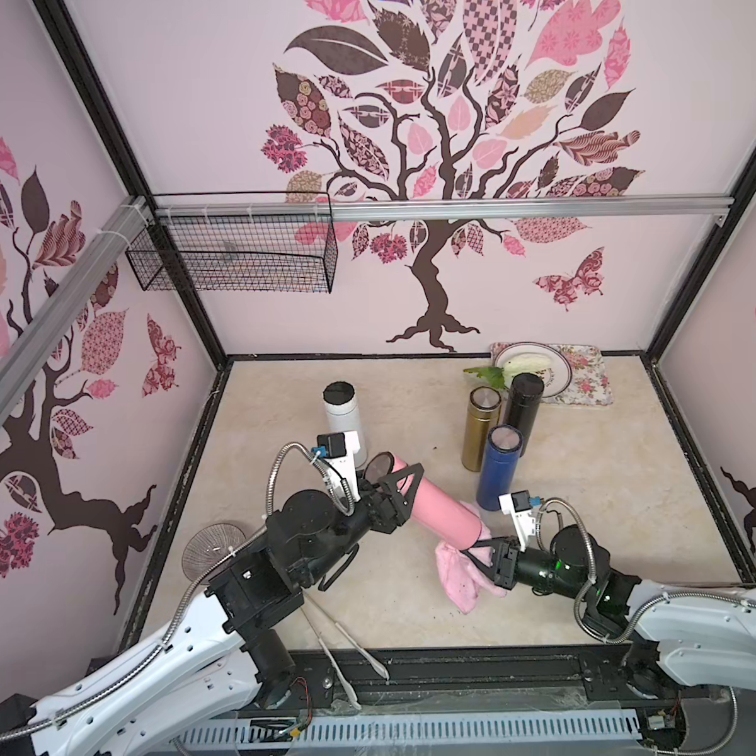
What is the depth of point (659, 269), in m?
1.111
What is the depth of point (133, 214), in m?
0.851
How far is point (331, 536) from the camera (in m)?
0.497
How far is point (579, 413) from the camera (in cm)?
111.8
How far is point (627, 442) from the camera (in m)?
1.064
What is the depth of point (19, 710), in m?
0.419
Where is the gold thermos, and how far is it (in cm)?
(485, 404), 85.3 cm
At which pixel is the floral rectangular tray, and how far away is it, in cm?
(590, 385), 117.5 cm
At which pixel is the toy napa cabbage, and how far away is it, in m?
(515, 364), 1.155 m
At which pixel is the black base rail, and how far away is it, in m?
(401, 681), 0.763 m
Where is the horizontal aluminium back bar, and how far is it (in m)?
(162, 206), 0.932 m
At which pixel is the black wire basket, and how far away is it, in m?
(166, 253), 0.980 m
